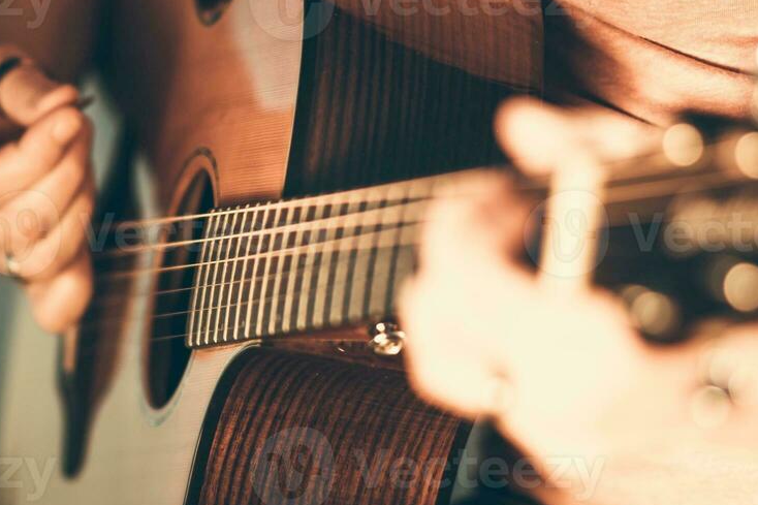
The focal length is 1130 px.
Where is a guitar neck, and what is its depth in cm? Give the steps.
Pixel: (308, 261)
Edges: (189, 310), (456, 177)
Size in pixels = √((456 - 189)² + (310 - 177)²) = 298 px
True size ≈ 14.9 cm
Distance = focal length · true size / size in pixels = 1130 · 14.9 / 298 = 56.5 cm
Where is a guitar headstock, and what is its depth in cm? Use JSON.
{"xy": [747, 228], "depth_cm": 36.2}
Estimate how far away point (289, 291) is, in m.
0.572
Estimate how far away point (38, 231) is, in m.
0.732
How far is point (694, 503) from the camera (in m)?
0.619
